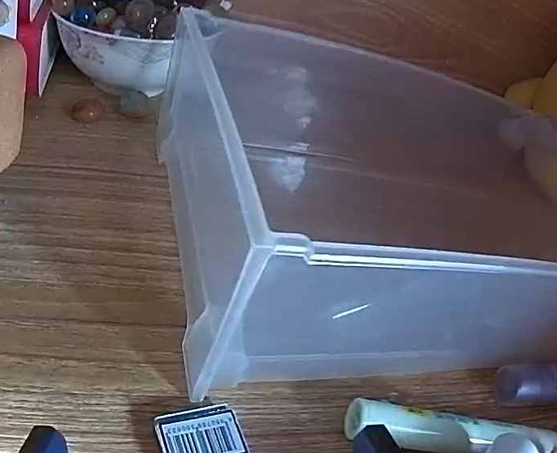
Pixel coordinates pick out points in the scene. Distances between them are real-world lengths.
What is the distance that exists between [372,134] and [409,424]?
0.613ft

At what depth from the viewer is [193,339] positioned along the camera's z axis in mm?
160

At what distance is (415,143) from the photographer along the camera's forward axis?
314mm

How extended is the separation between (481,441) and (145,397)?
130mm

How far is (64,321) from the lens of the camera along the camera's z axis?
167mm

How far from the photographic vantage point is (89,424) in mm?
142

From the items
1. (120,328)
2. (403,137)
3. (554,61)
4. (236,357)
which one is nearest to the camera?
(236,357)

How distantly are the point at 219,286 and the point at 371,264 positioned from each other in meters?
0.043

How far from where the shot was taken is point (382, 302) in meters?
0.147

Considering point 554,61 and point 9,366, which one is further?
point 554,61

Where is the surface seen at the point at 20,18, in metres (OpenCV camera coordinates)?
(-0.127, -0.114, 0.216)

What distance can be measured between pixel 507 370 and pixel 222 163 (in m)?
0.162

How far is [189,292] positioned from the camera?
0.172 m

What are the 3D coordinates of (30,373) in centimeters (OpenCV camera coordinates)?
(-8.4, 4.8, 14.7)

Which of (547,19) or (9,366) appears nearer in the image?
(9,366)

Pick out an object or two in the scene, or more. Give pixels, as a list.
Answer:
- empty clear plastic bin (373, 205)

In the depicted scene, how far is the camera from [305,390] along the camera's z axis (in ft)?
0.591

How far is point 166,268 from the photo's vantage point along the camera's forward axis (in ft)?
0.662
